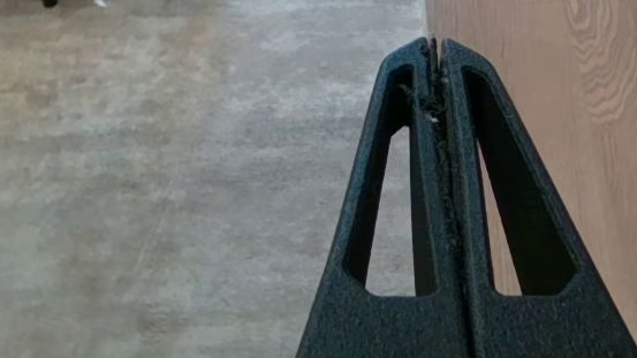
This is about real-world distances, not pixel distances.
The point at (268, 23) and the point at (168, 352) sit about 0.65 meters from each other.
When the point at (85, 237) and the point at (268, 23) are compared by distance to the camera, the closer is the point at (85, 237).
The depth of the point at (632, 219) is 1.15 meters.
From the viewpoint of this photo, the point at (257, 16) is 1.44 meters away.
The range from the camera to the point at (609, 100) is 1.27 meters.
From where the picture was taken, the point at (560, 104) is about 1.28 meters away.
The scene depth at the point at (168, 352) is 1.11 meters.
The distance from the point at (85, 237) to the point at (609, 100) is 0.91 meters.
